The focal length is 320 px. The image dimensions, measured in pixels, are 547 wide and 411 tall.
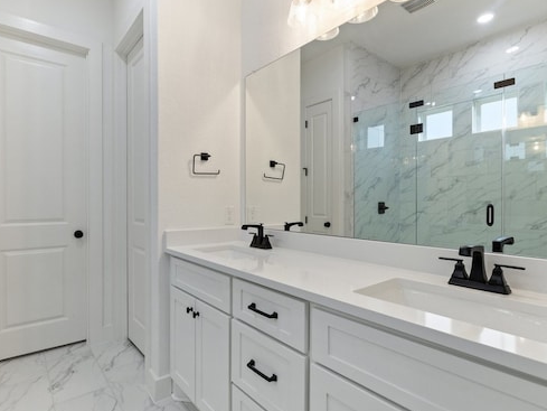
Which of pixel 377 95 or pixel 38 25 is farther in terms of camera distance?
pixel 38 25

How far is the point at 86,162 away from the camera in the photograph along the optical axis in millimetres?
2309

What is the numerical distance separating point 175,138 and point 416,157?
1.25 m

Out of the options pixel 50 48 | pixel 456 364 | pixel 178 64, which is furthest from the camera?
pixel 50 48

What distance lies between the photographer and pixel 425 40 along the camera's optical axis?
129 cm

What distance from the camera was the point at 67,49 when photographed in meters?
2.27

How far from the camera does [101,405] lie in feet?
5.35

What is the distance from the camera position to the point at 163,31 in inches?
69.4

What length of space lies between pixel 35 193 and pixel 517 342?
2653mm

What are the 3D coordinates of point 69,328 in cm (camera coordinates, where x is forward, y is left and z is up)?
(227, 154, -93)

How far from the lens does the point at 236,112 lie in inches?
82.7

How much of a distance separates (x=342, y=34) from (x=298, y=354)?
1.43 metres

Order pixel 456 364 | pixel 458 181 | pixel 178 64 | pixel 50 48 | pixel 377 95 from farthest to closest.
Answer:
pixel 50 48 → pixel 178 64 → pixel 377 95 → pixel 458 181 → pixel 456 364

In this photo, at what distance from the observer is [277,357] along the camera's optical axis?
1.04 m

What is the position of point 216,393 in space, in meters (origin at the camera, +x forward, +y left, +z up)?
(1.32, 0.25, -0.80)

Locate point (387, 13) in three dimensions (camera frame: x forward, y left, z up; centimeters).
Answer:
(141, -48, 82)

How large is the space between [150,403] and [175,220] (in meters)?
1.01

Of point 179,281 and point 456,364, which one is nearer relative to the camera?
point 456,364

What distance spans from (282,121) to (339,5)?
2.10ft

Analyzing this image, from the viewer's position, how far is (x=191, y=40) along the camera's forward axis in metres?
1.87

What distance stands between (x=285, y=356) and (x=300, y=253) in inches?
27.2

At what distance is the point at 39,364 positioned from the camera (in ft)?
6.61

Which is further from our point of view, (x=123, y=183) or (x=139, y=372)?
(x=123, y=183)
